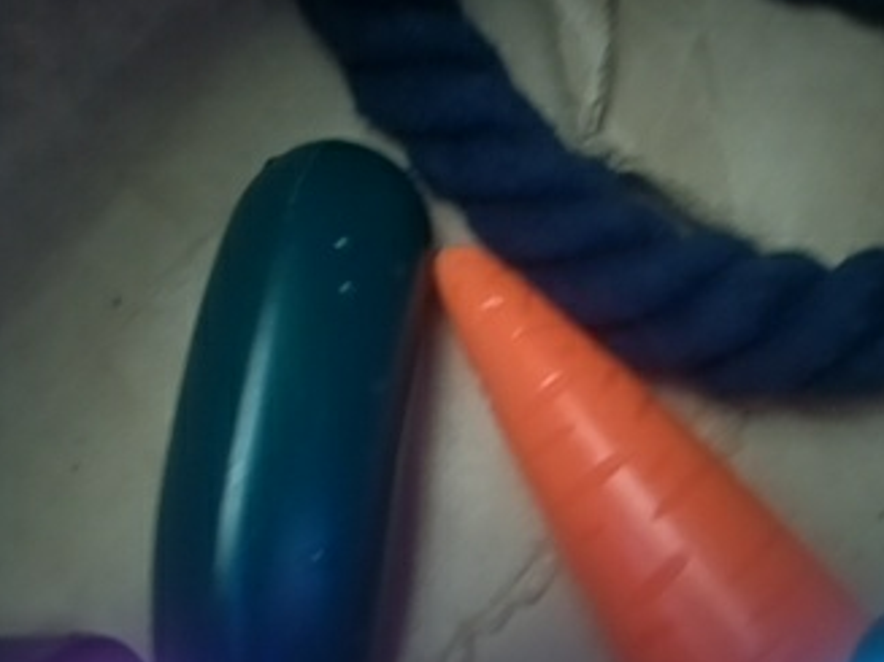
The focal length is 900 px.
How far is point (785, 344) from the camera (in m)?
0.10
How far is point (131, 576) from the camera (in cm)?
11.2
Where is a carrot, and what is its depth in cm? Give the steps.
Pixel: (731, 625)
Edge pixels: (609, 637), (781, 526)
Size in the image = sqrt((781 - 609)^2 + (637 - 526)^2) = 205 px
Physical size ≈ 2.2 cm
Distance = focal length * physical size / size in the image = 900 * 2.2 / 205 = 9.7 cm
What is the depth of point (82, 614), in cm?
11.1
